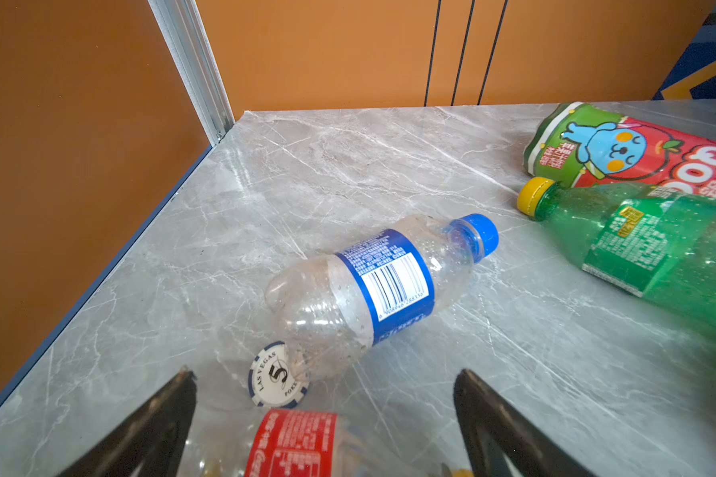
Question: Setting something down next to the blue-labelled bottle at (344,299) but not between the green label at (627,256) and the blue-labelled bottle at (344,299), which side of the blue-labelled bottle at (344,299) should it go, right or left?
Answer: left

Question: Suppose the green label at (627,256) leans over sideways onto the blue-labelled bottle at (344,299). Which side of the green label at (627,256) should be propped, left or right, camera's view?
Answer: left

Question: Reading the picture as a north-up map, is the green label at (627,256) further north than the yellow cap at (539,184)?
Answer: no

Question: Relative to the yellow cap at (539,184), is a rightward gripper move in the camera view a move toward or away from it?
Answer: toward

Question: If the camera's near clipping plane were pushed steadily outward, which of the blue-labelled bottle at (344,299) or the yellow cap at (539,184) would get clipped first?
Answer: the blue-labelled bottle

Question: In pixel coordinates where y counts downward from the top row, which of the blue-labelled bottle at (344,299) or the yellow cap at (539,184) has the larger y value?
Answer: the blue-labelled bottle

